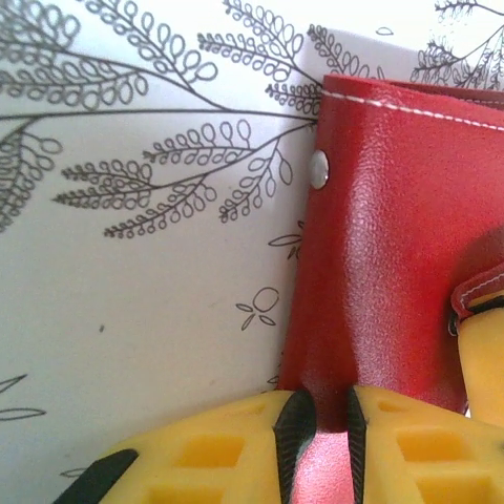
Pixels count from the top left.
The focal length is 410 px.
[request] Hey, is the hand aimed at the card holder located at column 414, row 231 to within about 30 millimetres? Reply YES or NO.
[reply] NO.
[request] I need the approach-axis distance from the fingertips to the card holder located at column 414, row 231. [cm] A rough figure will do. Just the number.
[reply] 1
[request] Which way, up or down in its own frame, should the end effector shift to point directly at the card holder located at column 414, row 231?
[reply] up
